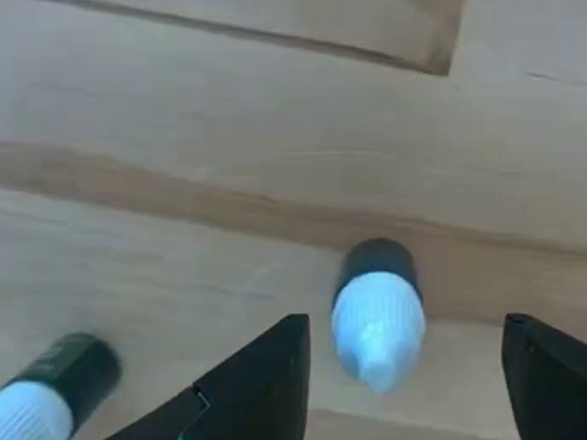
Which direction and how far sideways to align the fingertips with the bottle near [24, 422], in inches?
My estimate is 3.2 in to the left.

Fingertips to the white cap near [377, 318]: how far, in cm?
Estimated at 1.3 cm.

